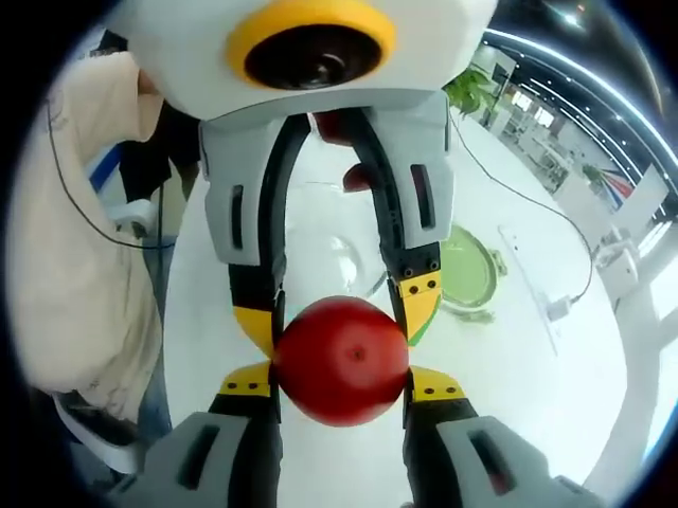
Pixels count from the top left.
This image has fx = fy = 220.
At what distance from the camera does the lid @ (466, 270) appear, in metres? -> The lid @ (466, 270) sits about 0.311 metres away.
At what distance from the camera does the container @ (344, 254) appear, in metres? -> The container @ (344, 254) sits about 0.286 metres away.
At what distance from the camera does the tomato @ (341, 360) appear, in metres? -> The tomato @ (341, 360) sits about 0.091 metres away.
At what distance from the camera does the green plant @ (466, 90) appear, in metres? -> The green plant @ (466, 90) sits about 0.373 metres away.
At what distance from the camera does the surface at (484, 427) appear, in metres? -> The surface at (484, 427) sits about 0.049 metres away.
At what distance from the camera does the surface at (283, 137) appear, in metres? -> The surface at (283, 137) sits about 0.081 metres away.
